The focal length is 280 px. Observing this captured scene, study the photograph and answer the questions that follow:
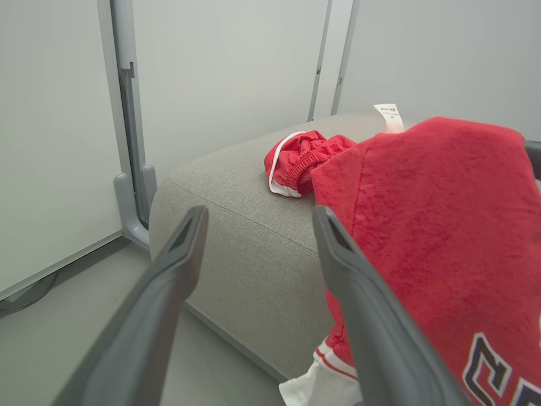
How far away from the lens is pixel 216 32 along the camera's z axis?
0.773m

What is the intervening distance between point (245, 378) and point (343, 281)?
0.560m

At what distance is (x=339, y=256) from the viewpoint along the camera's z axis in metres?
0.077

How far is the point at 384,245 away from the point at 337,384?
0.120 metres

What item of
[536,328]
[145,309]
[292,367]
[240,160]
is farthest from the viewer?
[240,160]

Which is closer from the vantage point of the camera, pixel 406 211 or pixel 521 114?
pixel 406 211

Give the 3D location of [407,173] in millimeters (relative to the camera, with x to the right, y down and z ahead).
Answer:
(92, -20, 183)

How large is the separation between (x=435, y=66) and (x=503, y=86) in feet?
0.849

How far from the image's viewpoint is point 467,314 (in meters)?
0.159

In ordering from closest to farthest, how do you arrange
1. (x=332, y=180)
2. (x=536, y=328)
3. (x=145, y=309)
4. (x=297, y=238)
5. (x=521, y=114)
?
(x=145, y=309), (x=536, y=328), (x=332, y=180), (x=297, y=238), (x=521, y=114)

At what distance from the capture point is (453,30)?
1.017 m

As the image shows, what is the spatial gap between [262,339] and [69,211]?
0.519 meters

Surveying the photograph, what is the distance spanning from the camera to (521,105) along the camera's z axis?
992 millimetres

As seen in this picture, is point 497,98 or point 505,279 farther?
point 497,98

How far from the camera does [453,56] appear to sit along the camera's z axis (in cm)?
105.3

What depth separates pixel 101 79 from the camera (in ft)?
1.875

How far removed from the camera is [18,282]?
568 millimetres

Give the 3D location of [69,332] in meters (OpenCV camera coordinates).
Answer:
(-0.424, 0.273, 0.570)

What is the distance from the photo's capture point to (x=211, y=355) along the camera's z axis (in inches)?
22.15

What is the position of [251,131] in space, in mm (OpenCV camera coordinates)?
(-75, -292, 1106)

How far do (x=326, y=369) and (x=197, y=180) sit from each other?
13.90 inches

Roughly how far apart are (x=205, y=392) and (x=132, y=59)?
0.711 meters

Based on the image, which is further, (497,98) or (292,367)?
(497,98)
